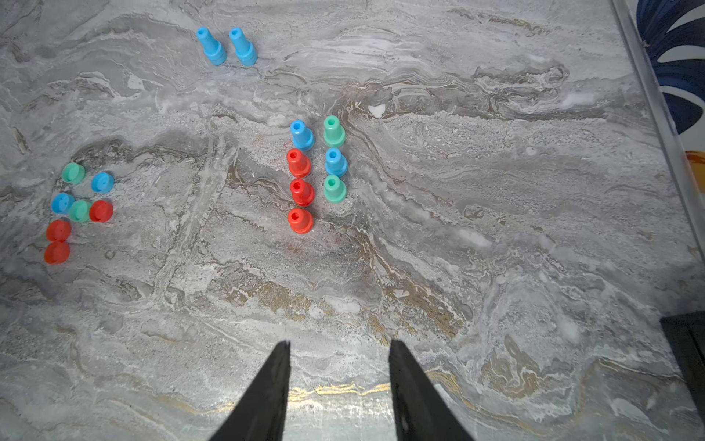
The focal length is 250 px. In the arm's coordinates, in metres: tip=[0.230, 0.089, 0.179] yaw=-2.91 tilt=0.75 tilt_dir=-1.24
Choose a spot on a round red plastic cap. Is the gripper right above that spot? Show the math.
Round red plastic cap: at (60, 227)
Going straight down, the gripper lands at: (359, 315)
Gap right in the picture ≈ -0.383 m
Gap up in the picture ≈ 0.094 m
Picture right, in the arm's axes = (cos(yaw), sin(yaw)) = (cos(-2.91), sin(-2.91)) = (-0.973, -0.230)
Picture up, in the arm's axes = (-sin(yaw), cos(yaw)) = (0.230, -0.973)
Move = gap right · picture right + gap up · picture up = -0.383 · (-0.973, -0.230) + 0.094 · (0.230, -0.973) = (0.394, -0.003) m
Target = tip + move = (0.230, 0.089) + (0.394, -0.003) = (0.624, 0.086) m
Length of the move = √(0.394² + (-0.003)²) = 0.394 m
Lined up (within 0.02 m)? 0.394 ≥ 0.02, so no
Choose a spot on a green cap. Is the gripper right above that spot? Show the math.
Green cap: at (334, 187)
Going straight down, the gripper lands at: (359, 315)
Gap right in the picture ≈ -0.022 m
Gap up in the picture ≈ 0.119 m
Picture right, in the arm's axes = (cos(yaw), sin(yaw)) = (cos(-2.91), sin(-2.91)) = (-0.973, -0.230)
Picture up, in the arm's axes = (-sin(yaw), cos(yaw)) = (0.230, -0.973)
Move = gap right · picture right + gap up · picture up = -0.022 · (-0.973, -0.230) + 0.119 · (0.230, -0.973) = (0.049, -0.111) m
Target = tip + move = (0.230, 0.089) + (0.049, -0.111) = (0.279, -0.022) m
Length of the move = √(0.049² + (-0.111)²) = 0.121 m
Lined up (within 0.02 m)? 0.121 ≥ 0.02, so no
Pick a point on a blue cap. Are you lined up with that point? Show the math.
Blue cap: at (101, 184)
Going straight down, the gripper lands at: (359, 315)
Gap right in the picture ≈ -0.334 m
Gap up in the picture ≈ 0.147 m
Picture right, in the arm's axes = (cos(yaw), sin(yaw)) = (cos(-2.91), sin(-2.91)) = (-0.973, -0.230)
Picture up, in the arm's axes = (-sin(yaw), cos(yaw)) = (0.230, -0.973)
Move = gap right · picture right + gap up · picture up = -0.334 · (-0.973, -0.230) + 0.147 · (0.230, -0.973) = (0.359, -0.066) m
Target = tip + move = (0.230, 0.089) + (0.359, -0.066) = (0.589, 0.023) m
Length of the move = √(0.359² + (-0.066)²) = 0.365 m
Lined up (within 0.02 m)? 0.365 ≥ 0.02, so no
